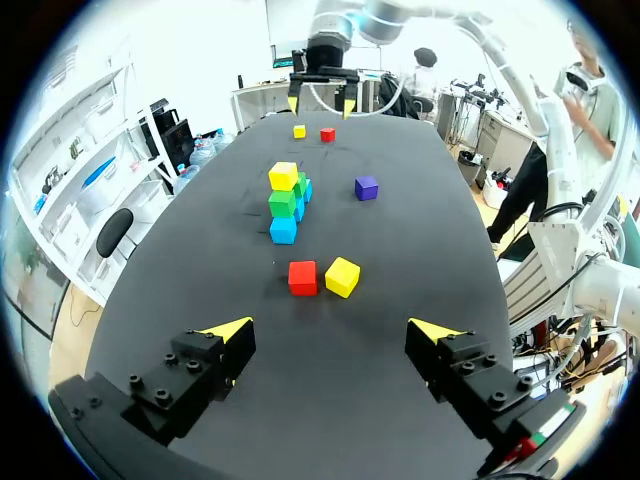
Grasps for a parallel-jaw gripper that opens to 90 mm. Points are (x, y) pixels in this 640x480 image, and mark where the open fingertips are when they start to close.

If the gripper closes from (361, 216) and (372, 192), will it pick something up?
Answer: No

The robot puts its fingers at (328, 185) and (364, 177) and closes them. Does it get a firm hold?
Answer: No

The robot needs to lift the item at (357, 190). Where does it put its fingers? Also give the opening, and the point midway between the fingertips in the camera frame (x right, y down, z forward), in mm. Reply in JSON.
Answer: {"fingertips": [[351, 194], [379, 190]], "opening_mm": 54, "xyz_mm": [64, -93, 365]}

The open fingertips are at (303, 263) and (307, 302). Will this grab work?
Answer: Yes

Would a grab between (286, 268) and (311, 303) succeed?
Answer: Yes

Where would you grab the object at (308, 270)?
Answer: [[289, 311], [319, 257]]

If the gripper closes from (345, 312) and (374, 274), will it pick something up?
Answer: No

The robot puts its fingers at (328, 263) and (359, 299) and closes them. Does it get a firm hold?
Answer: Yes

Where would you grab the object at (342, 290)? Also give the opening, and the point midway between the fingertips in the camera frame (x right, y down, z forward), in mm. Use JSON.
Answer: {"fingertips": [[324, 271], [361, 291]], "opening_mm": 54, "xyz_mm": [16, 45, 256]}

